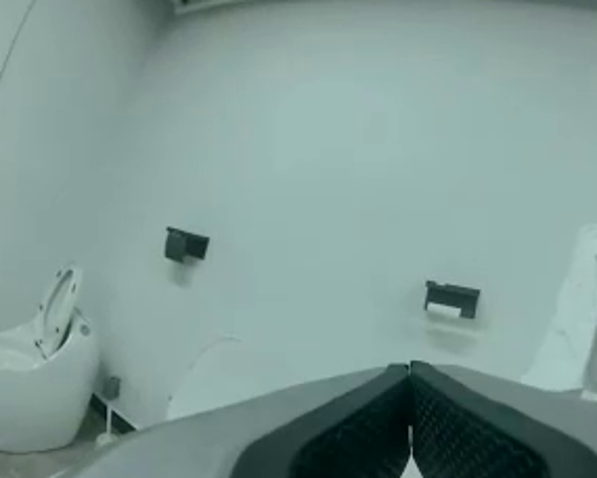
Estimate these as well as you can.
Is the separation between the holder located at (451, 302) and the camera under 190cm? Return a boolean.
true
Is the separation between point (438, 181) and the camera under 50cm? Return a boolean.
false
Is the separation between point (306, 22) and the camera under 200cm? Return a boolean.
true
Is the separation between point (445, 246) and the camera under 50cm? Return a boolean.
false
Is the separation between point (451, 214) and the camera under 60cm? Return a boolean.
false
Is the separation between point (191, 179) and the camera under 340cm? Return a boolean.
true
